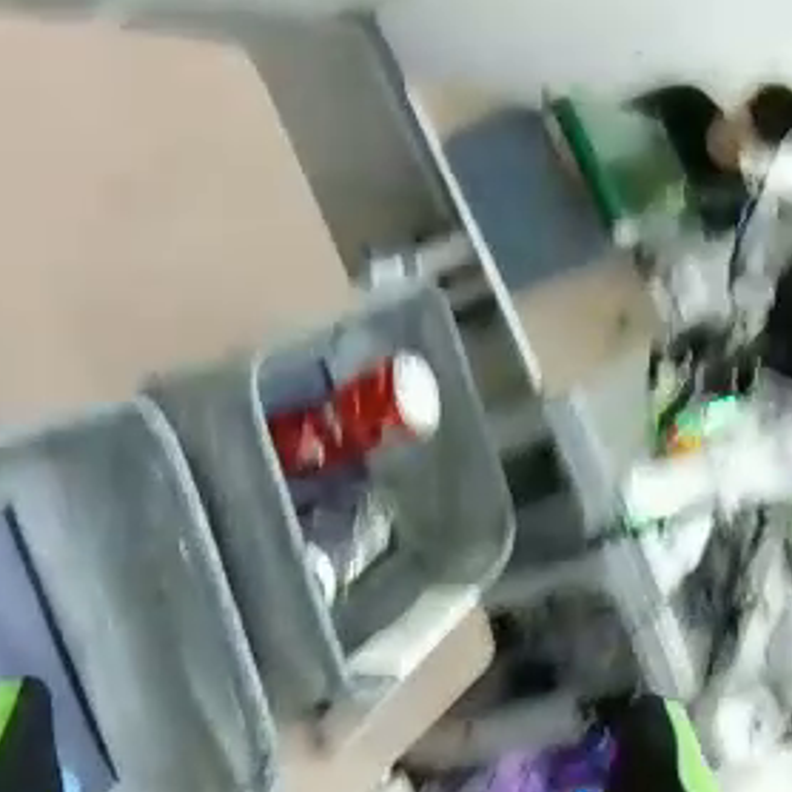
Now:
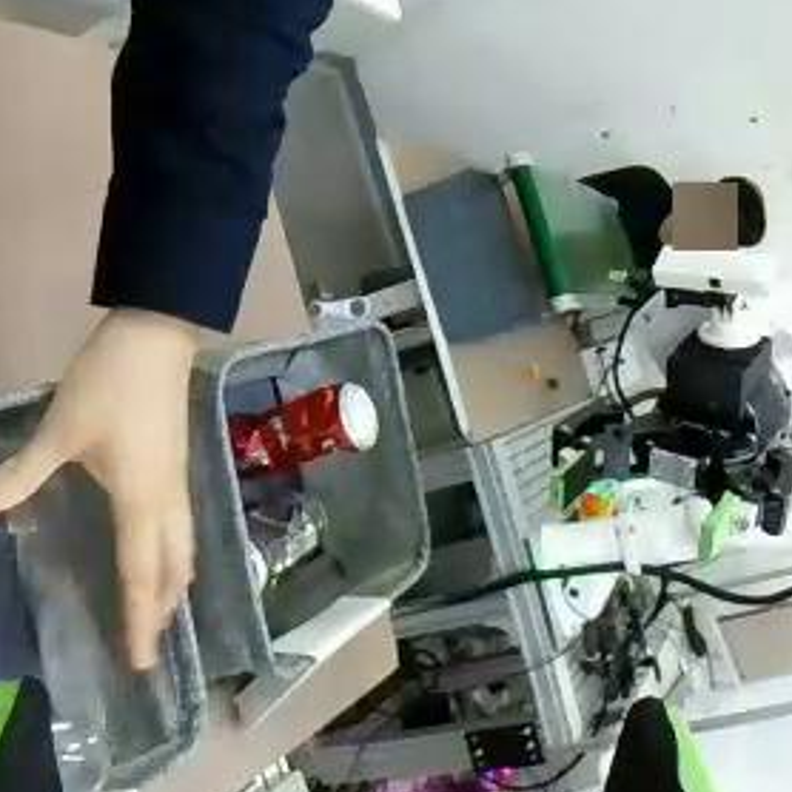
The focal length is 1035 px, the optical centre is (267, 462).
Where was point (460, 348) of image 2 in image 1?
[522, 297]
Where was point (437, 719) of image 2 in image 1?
[546, 684]
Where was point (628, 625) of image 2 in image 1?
[730, 566]
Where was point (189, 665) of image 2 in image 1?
[254, 707]
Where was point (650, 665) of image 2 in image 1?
[757, 603]
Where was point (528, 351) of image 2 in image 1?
[593, 291]
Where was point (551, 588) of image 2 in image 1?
[648, 539]
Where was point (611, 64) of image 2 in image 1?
out of view
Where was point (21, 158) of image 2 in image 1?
[6, 161]
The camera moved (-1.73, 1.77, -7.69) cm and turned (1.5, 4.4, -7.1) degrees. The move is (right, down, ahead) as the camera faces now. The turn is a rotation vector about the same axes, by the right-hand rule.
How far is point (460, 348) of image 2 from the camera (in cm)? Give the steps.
In image 1: (522, 297)
Lens distortion: small
Corrected for the turn = (522, 297) rotated by (-1.5, -4.4, 7.1) degrees = (455, 354)
Shift in y = 354 - 348 = 6 px, too small to triangulate
Depth ≈ 180.2 cm
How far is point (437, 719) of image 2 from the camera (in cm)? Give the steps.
In image 1: (546, 684)
Lens distortion: too large to triangulate
Depth ≈ 208.6 cm
